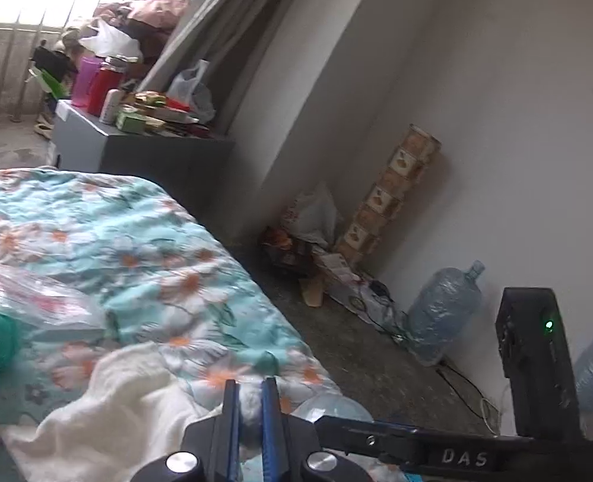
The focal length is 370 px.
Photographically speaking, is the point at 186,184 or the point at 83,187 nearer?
the point at 83,187

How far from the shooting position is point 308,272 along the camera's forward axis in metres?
1.51

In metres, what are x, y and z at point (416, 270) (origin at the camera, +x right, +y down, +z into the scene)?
(0.605, 0.132, 1.754)

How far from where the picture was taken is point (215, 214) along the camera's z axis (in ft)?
5.16

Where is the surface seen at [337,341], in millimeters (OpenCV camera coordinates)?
(159, 371, 1326)

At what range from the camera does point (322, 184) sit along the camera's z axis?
1.71 metres

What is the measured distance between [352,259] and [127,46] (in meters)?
1.39

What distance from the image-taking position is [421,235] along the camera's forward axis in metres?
1.73

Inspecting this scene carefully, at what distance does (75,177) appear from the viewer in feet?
1.31

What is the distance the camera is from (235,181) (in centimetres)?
151.7

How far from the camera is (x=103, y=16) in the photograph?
125.9 cm

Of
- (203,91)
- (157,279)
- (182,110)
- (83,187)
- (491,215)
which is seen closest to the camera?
(157,279)

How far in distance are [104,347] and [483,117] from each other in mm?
1794

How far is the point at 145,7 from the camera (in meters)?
1.30

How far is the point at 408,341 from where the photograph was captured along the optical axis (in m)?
1.53

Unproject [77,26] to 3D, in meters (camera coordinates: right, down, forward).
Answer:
(-0.899, -1.017, 1.202)

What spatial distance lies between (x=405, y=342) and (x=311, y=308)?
1.554 ft

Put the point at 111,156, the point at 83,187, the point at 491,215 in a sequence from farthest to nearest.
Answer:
the point at 491,215 > the point at 111,156 > the point at 83,187

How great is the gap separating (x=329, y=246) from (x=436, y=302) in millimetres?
565

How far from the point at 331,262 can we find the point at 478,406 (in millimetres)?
998

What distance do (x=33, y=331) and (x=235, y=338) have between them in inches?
6.96

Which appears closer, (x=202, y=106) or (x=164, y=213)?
(x=164, y=213)
